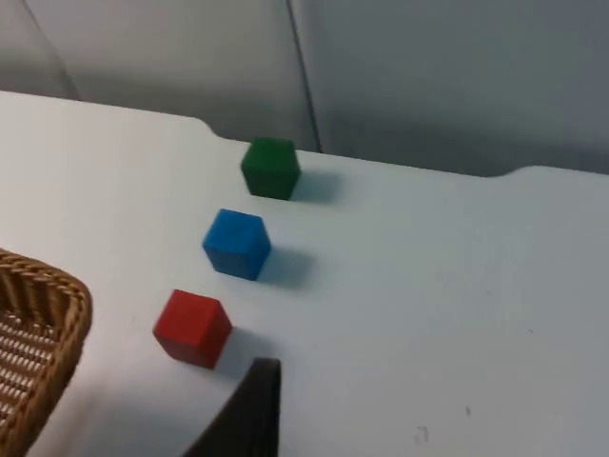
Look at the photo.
Estimate how far from the lens point (57, 175) is.
Options: 77.0 cm | 54.1 cm
77.0 cm
Estimate how far from the lens point (358, 23) is.
Options: 404.7 cm | 62.9 cm | 117.0 cm | 217.6 cm
62.9 cm
Estimate how far from the lens point (268, 410) is.
Options: 69.9 cm | 35.7 cm | 18.3 cm | 9.3 cm
9.3 cm
Estimate how far from the lens point (378, 83) is.
Options: 147.3 cm | 68.4 cm
68.4 cm
